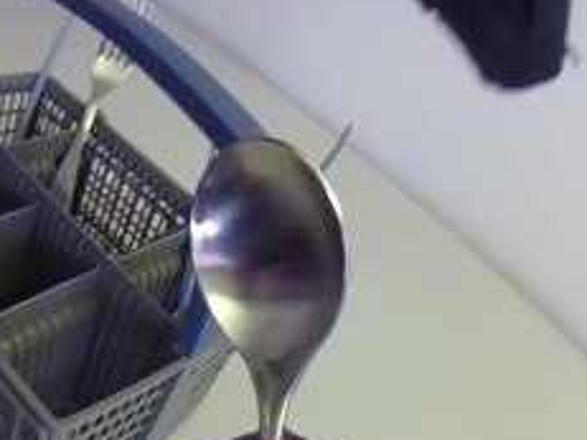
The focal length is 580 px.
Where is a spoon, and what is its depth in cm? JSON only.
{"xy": [268, 237], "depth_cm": 8.9}
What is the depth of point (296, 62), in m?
0.779
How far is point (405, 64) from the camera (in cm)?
69.1
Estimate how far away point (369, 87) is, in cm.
73.1
